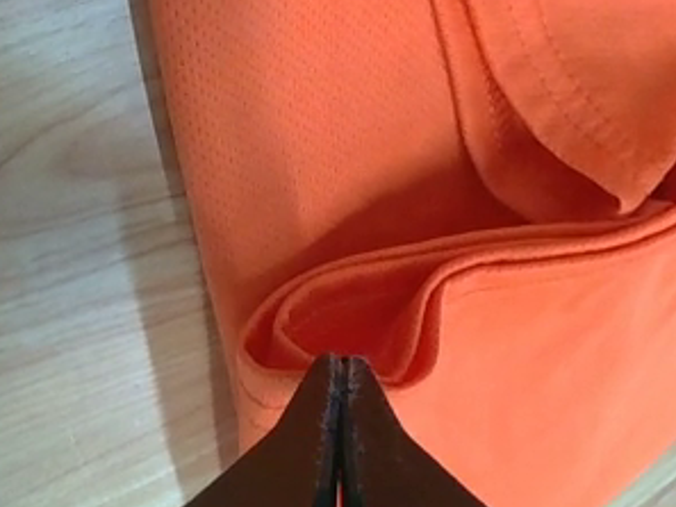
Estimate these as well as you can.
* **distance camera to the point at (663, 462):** 41 centimetres
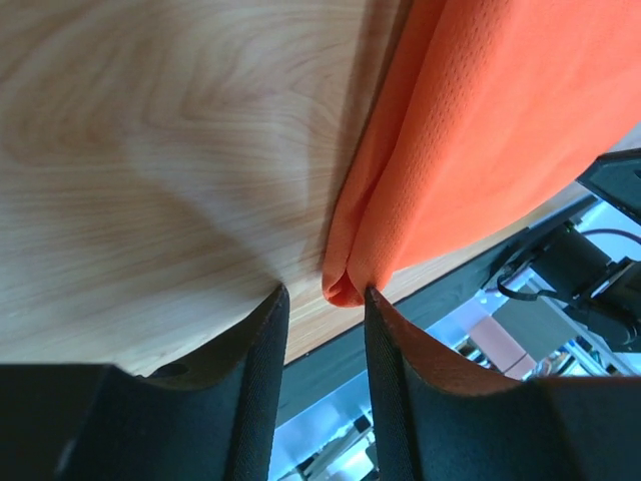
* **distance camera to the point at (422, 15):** 8 centimetres
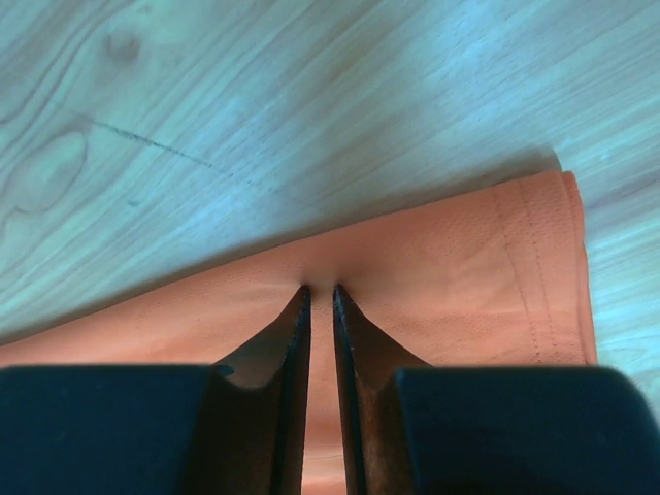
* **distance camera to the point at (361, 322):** 11 centimetres
